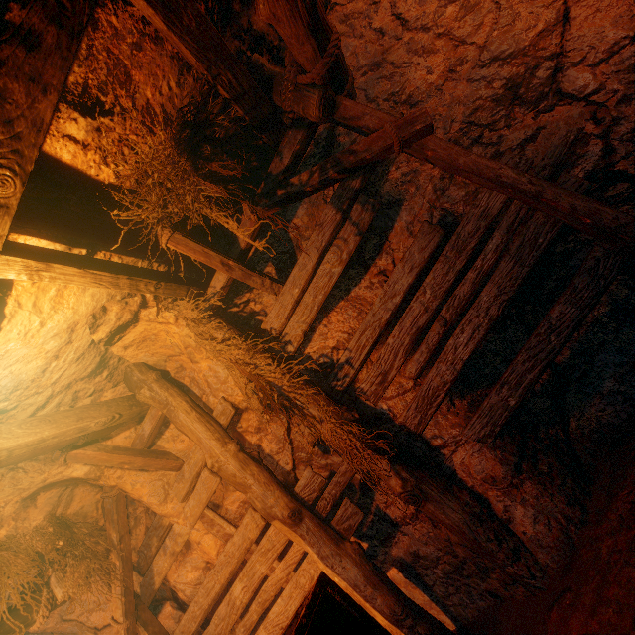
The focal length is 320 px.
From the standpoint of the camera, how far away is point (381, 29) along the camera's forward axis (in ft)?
11.7

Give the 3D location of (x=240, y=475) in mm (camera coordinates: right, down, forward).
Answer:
(-811, 1669, 3348)

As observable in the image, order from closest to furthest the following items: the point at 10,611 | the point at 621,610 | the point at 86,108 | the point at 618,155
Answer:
the point at 621,610 < the point at 86,108 < the point at 618,155 < the point at 10,611

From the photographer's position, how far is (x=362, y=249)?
3.71 m

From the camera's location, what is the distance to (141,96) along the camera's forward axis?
246 cm

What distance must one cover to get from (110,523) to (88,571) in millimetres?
548

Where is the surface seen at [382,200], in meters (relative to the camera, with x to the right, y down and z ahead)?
(0.73, -1.31, 3.56)

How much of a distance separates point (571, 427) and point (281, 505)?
2.87m

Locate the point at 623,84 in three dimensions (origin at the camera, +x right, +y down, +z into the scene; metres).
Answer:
(2.70, -2.05, 2.80)

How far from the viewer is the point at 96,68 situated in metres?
2.16

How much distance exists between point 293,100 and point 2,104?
2.17 m

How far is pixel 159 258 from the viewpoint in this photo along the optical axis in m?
3.13

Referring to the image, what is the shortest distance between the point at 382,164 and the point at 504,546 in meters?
3.74

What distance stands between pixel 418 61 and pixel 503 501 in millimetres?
4413

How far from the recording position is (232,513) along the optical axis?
4027 mm

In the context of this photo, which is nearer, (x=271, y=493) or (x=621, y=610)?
(x=621, y=610)

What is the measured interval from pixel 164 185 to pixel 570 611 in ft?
13.9

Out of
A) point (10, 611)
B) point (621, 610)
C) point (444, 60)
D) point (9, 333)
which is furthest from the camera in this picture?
point (10, 611)

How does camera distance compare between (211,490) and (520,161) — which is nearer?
(520,161)

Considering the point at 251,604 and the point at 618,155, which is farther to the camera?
the point at 251,604

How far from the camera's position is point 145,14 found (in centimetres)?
204

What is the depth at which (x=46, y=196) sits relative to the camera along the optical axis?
2.24 metres

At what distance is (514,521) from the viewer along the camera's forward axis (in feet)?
8.51
